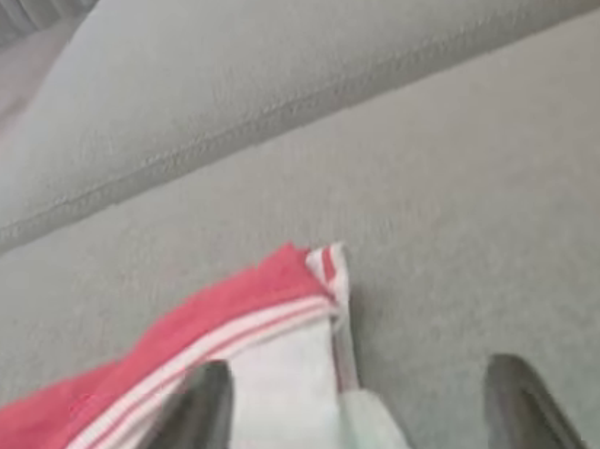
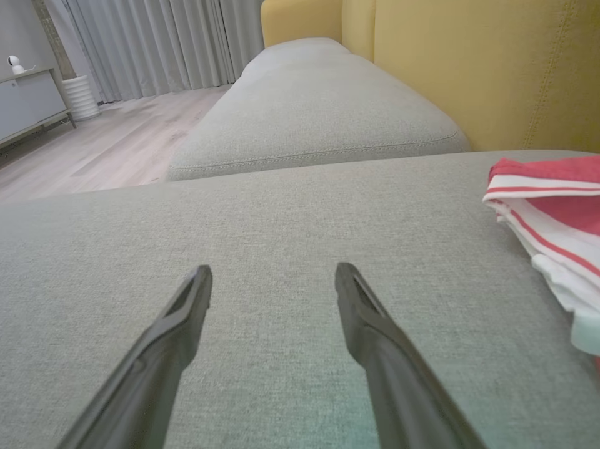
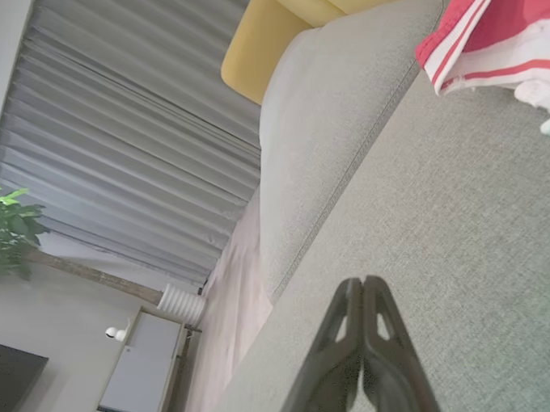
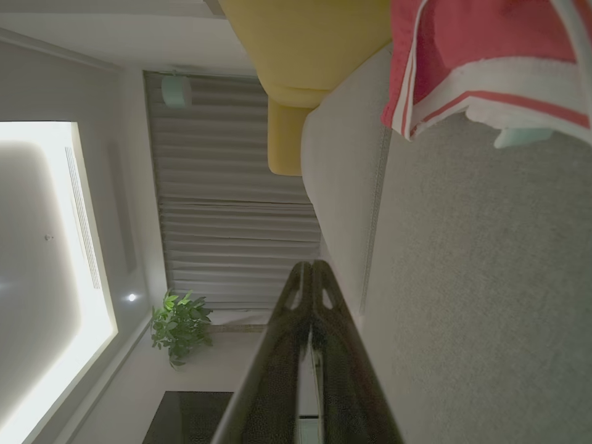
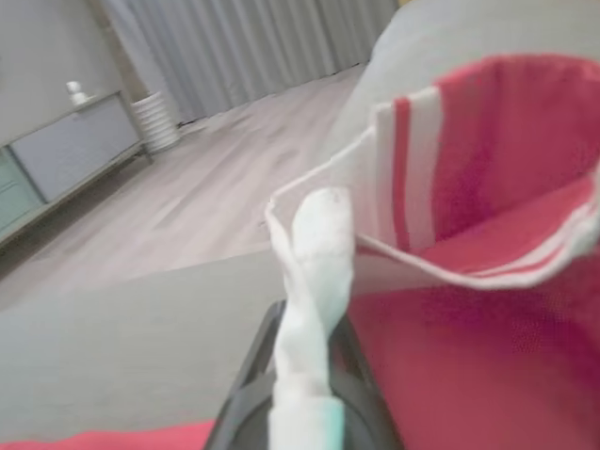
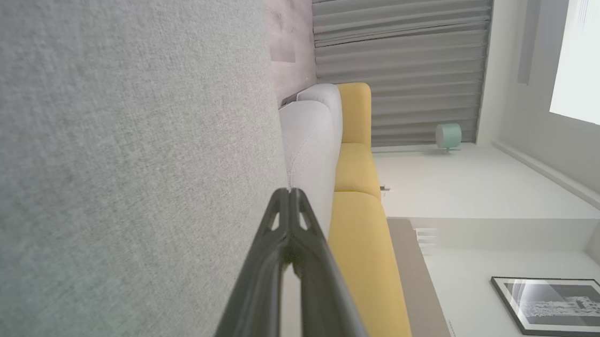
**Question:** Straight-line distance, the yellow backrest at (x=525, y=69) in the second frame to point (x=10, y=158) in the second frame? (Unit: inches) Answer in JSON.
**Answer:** {"answer_in": 112.5}

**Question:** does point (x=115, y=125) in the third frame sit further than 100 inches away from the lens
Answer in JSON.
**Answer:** {"answer": true}

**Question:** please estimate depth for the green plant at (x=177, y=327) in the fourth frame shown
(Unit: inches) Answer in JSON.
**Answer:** {"answer_in": 128.6}

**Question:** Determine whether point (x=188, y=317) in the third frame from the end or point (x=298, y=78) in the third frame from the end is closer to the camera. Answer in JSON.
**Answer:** {"answer": "point (x=298, y=78) in the third frame from the end"}

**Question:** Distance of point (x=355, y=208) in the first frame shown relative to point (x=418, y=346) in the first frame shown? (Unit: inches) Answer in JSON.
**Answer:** {"answer_in": 3.3}

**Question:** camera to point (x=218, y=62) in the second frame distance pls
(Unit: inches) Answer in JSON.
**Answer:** {"answer_in": 128.7}

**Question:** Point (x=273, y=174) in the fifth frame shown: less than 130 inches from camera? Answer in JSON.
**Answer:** {"answer": true}

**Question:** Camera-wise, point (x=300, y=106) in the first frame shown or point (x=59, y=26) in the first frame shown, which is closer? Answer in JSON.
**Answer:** {"answer": "point (x=300, y=106) in the first frame shown"}

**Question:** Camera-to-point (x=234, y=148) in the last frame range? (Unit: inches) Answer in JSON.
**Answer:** {"answer_in": 8.6}

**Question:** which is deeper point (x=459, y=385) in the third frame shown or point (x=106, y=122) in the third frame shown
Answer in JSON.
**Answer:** {"answer": "point (x=106, y=122) in the third frame shown"}

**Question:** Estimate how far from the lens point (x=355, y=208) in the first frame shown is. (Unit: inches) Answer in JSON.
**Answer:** {"answer_in": 10.2}

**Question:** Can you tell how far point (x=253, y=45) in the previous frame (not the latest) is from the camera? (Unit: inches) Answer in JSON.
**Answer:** {"answer_in": 144.6}

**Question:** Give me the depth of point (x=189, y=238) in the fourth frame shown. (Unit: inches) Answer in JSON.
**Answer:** {"answer_in": 153.9}

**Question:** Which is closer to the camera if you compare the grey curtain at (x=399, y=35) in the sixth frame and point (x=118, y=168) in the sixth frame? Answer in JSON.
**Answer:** {"answer": "point (x=118, y=168) in the sixth frame"}

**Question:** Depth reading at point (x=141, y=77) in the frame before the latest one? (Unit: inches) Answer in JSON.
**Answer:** {"answer_in": 139.1}

